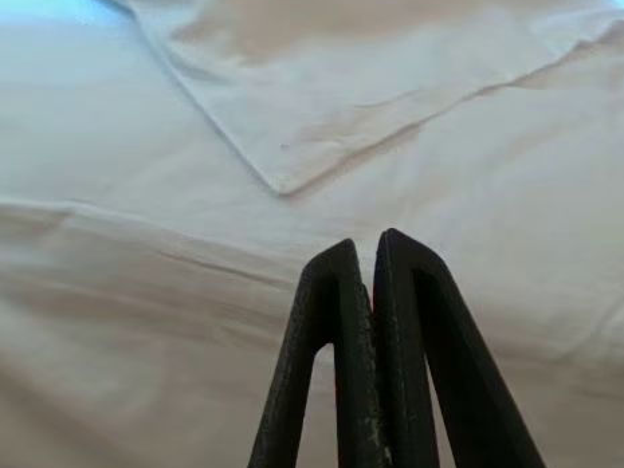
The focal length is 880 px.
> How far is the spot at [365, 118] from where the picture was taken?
0.488 metres.
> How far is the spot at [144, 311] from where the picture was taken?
0.466 metres.
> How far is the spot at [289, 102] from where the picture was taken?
0.484 metres.
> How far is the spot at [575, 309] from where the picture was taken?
0.430 metres.
